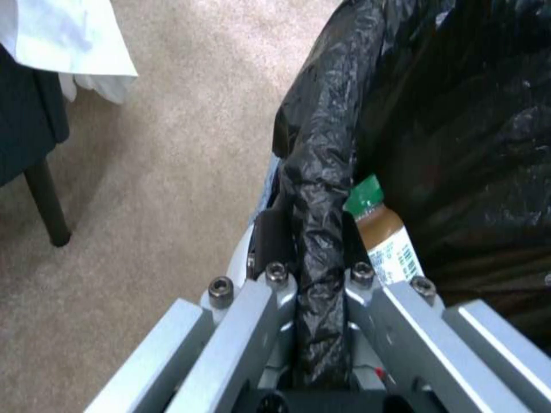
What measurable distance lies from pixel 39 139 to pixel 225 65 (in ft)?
1.63

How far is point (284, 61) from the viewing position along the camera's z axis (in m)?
0.82

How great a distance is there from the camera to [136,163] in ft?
1.73

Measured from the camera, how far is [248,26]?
0.81m

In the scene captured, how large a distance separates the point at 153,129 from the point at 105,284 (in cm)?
24.4

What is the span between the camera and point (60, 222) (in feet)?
1.31

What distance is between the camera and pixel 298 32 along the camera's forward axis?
0.91m

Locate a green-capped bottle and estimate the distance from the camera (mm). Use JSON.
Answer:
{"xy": [381, 229], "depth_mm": 201}

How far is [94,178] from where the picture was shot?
487 mm

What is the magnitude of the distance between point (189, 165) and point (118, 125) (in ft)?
0.47

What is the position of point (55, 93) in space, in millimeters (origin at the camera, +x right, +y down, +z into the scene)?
(-210, -81, 267)

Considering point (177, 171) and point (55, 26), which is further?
point (177, 171)

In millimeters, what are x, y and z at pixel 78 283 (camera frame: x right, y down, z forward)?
(-299, 89, 423)

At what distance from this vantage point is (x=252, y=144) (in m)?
0.65

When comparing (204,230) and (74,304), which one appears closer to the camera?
(74,304)

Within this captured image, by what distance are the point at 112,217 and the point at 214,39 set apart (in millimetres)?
440

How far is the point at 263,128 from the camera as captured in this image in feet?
2.25

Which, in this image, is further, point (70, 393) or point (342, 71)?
point (70, 393)
